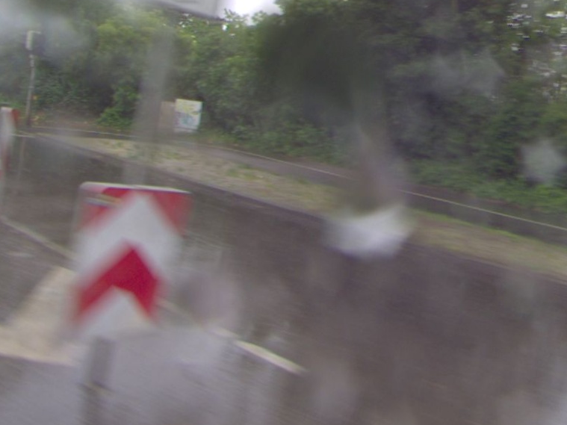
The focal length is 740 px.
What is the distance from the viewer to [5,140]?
7.88 m

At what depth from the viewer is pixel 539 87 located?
1695 centimetres

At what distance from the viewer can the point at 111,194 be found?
387cm

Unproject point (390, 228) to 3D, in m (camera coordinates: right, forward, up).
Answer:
(1.58, 11.01, -0.24)

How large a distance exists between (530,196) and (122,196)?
12820 mm

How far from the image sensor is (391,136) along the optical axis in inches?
861

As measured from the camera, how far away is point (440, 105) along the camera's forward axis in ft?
62.3

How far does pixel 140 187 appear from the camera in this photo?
157 inches

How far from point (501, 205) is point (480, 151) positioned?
231 cm

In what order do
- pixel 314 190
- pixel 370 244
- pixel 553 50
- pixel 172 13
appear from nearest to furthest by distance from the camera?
1. pixel 172 13
2. pixel 370 244
3. pixel 314 190
4. pixel 553 50

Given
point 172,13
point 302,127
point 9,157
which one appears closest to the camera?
point 172,13

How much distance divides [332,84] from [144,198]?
2367 cm

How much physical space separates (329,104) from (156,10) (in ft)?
71.4

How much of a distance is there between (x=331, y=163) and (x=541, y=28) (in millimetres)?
7279

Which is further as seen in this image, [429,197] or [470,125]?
[470,125]

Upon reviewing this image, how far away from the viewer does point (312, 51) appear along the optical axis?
85.6 ft

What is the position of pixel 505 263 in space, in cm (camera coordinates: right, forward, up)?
(277, 905, -64)

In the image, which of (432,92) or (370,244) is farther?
(432,92)

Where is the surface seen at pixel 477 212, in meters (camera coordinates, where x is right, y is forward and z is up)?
(4.52, 16.90, -0.04)

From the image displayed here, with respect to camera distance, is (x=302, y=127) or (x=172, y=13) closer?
(x=172, y=13)

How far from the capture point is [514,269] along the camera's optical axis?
875 cm

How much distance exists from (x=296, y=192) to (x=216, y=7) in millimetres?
10731

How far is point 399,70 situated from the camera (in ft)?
57.6
